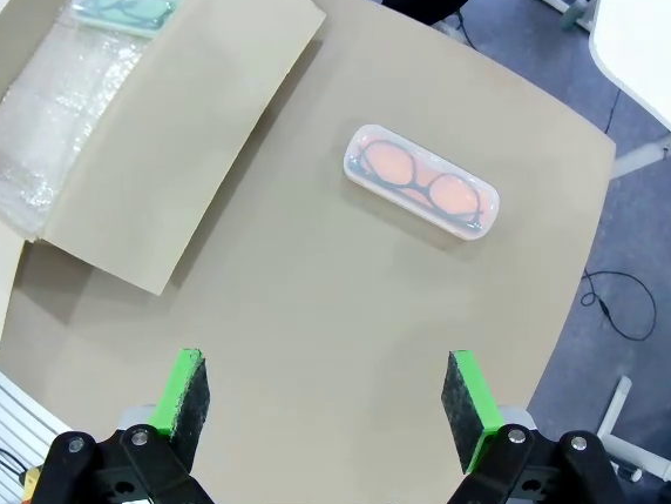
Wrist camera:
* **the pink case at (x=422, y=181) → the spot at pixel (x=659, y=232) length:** 152.8 cm
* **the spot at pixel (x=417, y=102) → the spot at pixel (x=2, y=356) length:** 56.7 cm
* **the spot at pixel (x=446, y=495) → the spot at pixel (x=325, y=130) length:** 41.0 cm
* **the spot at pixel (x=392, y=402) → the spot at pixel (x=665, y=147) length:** 72.4 cm
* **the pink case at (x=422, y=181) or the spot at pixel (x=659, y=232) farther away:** the spot at pixel (x=659, y=232)
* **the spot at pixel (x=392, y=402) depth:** 40.5 cm
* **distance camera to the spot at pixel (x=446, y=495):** 39.7 cm
